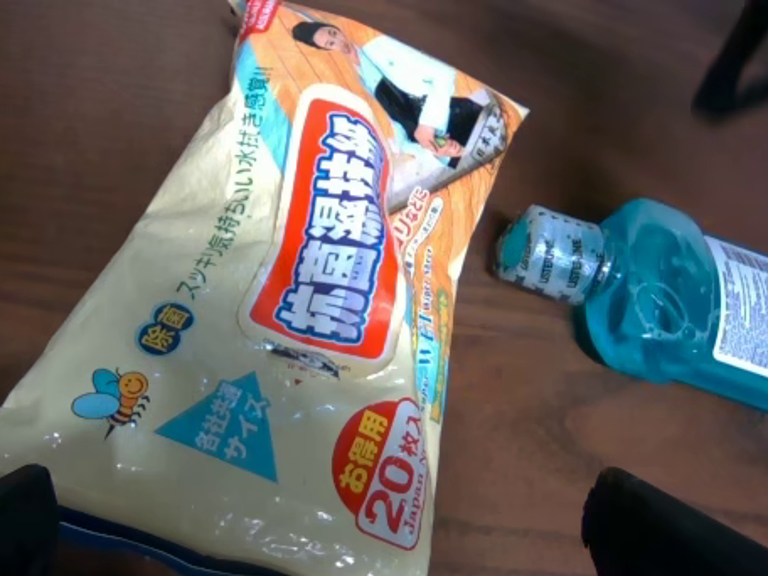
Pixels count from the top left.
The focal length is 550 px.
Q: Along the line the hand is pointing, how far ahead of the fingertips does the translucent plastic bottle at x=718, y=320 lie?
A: 110 millimeters
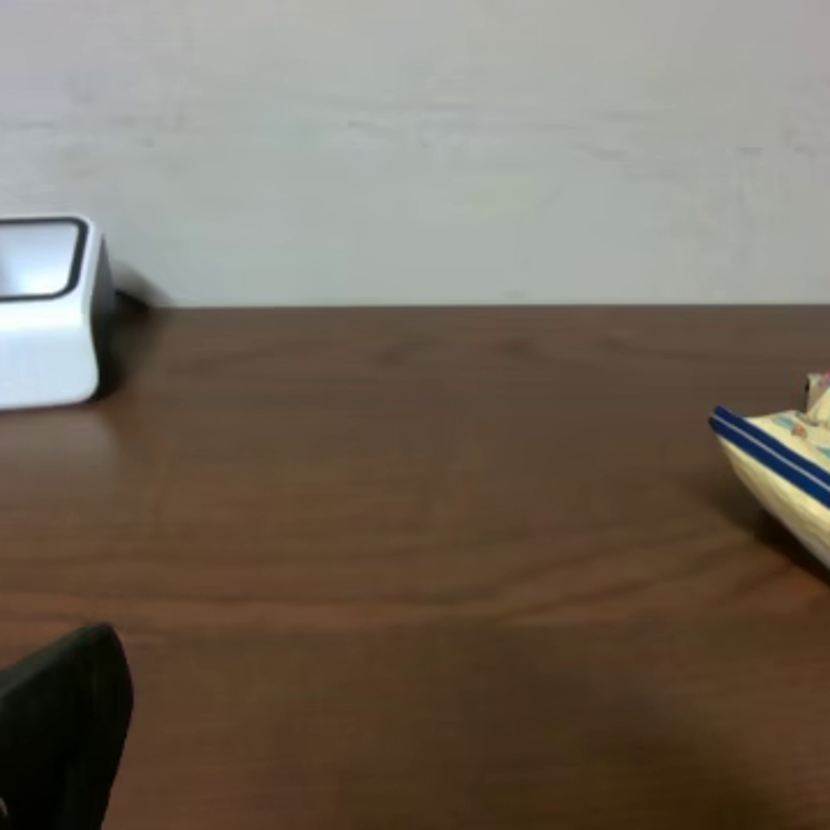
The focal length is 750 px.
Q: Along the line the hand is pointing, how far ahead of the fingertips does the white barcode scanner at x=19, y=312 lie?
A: 348 millimeters
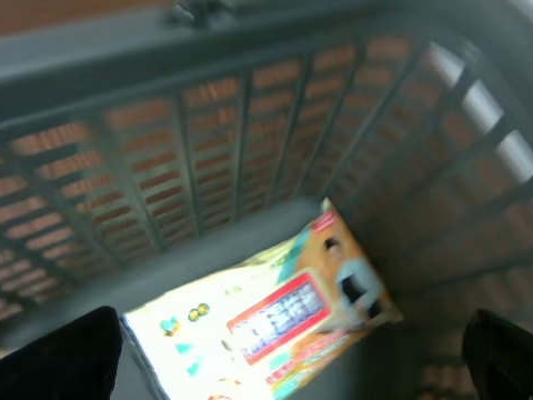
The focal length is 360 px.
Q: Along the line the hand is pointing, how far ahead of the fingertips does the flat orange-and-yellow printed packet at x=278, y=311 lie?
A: 168 millimeters
